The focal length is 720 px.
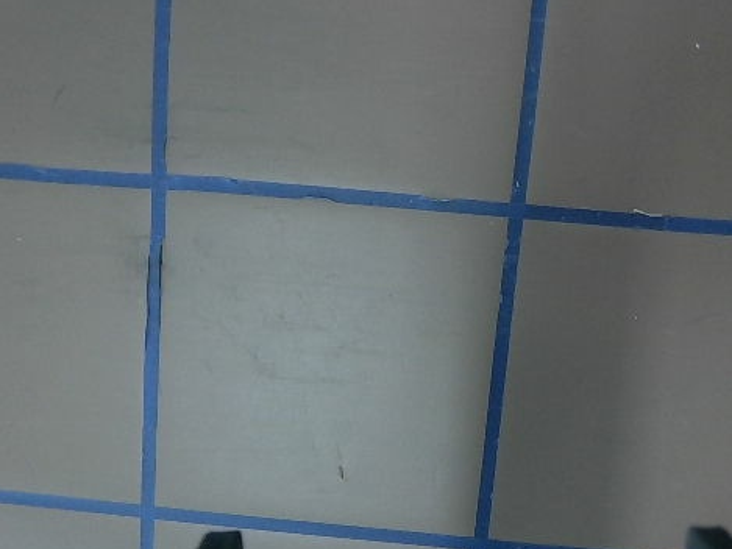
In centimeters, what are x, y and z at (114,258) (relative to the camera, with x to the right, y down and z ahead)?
(-17.1, -1.1, 50.4)

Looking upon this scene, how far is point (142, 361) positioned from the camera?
51.2 centimetres

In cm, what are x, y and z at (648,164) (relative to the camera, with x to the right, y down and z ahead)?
(18.4, -7.2, 46.1)

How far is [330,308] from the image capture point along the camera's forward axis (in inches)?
19.48

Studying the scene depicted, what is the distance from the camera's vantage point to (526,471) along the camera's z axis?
0.498 meters

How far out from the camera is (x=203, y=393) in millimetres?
512

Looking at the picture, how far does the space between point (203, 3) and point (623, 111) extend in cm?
28.0

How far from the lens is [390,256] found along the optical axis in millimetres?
486

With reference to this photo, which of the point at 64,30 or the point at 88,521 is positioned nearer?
the point at 64,30

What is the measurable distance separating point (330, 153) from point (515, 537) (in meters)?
0.298

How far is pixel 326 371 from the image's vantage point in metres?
0.501

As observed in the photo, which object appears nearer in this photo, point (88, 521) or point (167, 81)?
point (167, 81)

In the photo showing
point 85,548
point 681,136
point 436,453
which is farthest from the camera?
point 85,548

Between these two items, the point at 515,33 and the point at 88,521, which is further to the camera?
the point at 88,521

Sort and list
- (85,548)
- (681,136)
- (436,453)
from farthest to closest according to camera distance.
(85,548) > (436,453) > (681,136)

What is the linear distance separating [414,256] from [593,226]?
4.74 inches

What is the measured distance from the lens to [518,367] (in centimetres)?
48.8

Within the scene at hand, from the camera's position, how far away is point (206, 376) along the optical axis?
510 mm

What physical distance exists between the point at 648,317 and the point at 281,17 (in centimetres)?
31.2

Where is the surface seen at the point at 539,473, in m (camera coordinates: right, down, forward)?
(0.121, 0.139, 0.497)

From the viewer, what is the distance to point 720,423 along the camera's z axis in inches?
18.90

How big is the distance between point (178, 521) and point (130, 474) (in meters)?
0.048

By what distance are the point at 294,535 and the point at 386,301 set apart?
0.604 feet
